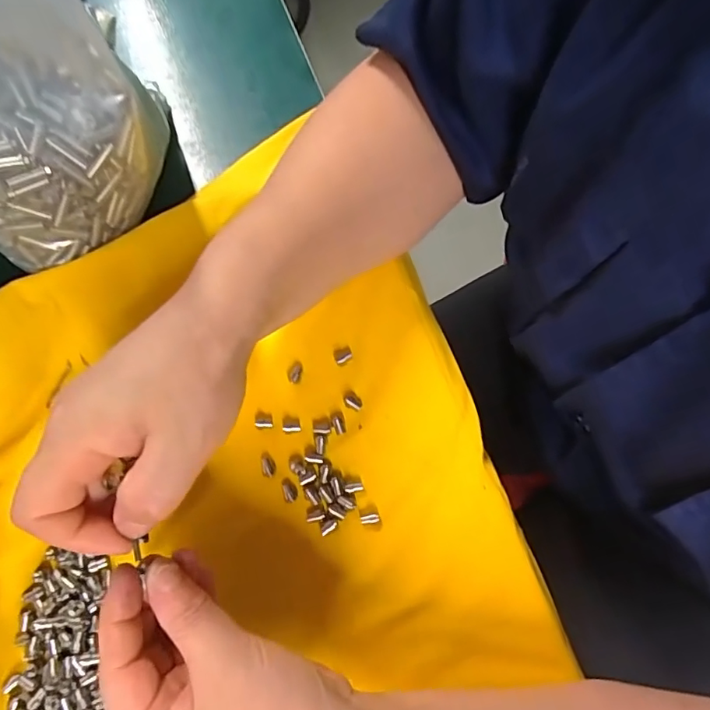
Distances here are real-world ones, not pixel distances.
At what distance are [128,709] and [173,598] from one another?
0.04 metres

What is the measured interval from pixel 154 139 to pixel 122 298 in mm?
95

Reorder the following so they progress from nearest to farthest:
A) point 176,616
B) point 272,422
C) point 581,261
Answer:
point 176,616, point 581,261, point 272,422

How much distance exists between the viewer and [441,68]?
0.813 ft

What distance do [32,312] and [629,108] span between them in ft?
1.00

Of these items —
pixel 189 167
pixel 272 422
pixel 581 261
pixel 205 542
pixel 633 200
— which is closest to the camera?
pixel 633 200

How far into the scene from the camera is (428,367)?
0.30 meters

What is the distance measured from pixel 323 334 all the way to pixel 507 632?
0.19 metres

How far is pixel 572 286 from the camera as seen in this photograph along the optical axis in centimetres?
24.5

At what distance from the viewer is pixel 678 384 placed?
0.23 m

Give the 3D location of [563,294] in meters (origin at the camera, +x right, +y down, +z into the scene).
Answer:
(0.096, -0.027, 0.251)

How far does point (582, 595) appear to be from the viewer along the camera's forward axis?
456mm

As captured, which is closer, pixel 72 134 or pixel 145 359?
pixel 145 359

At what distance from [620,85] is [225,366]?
177mm

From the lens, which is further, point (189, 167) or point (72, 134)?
point (189, 167)

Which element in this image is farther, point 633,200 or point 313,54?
point 313,54

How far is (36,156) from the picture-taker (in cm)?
24.9

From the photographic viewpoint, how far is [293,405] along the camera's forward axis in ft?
0.97

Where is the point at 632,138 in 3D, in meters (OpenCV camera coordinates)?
(0.101, -0.078, 0.205)

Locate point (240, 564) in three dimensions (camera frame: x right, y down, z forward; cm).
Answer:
(-6.2, 11.3, 26.1)

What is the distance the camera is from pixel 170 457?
0.593 ft

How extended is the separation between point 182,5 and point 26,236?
9.24 inches

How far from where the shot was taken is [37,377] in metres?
0.29
